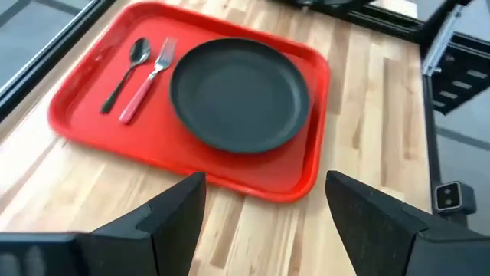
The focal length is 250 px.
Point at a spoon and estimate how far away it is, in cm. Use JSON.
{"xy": [140, 49], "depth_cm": 48.2}
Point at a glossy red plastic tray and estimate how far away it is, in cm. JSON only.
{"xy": [272, 175], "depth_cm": 42.1}
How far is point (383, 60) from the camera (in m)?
0.596
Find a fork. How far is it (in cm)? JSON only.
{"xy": [164, 60], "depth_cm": 49.7}
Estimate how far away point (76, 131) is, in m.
0.407
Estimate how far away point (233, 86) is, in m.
0.488
